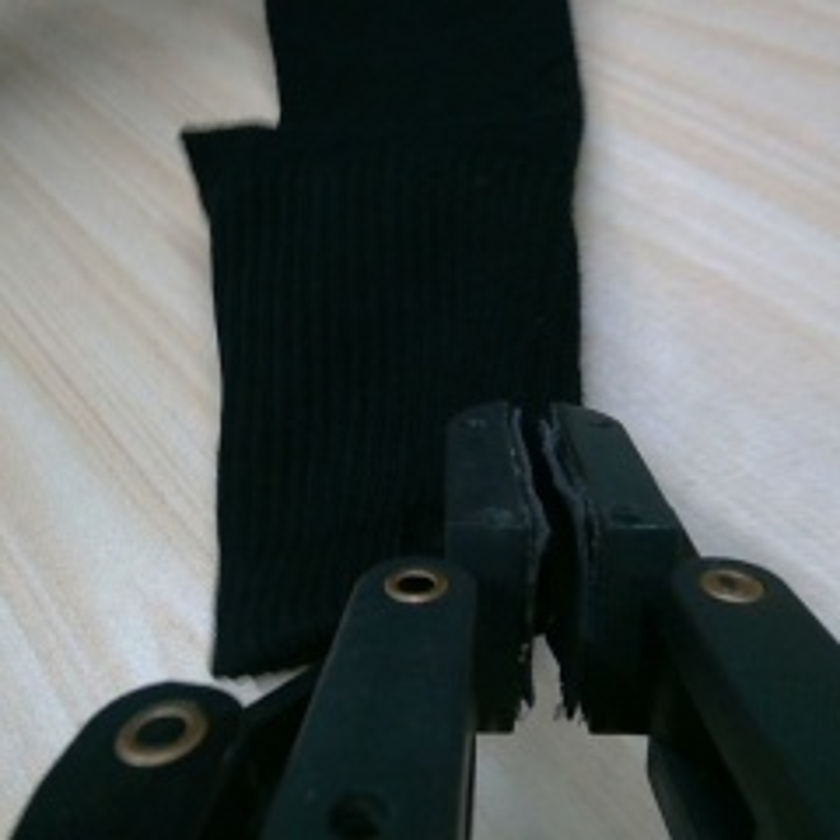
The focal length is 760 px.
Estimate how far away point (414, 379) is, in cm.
15.3
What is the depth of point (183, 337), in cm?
17.3
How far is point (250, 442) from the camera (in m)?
0.15
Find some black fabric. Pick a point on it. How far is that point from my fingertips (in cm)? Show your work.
Where the fingertips would meet: at (520, 478), depth ≈ 11.2 cm
Black fabric: at (386, 204), depth ≈ 17.6 cm
Forward = object depth − fingertip depth = 17.6 − 11.2 = 6.4 cm
Right of the fingertips ≈ -2.6 cm
Down from the fingertips ≈ -5.9 cm
Distance = √(forward² + right² + down²) = √(6.4² + (-2.6)² + (-5.9)²) = 9.1 cm
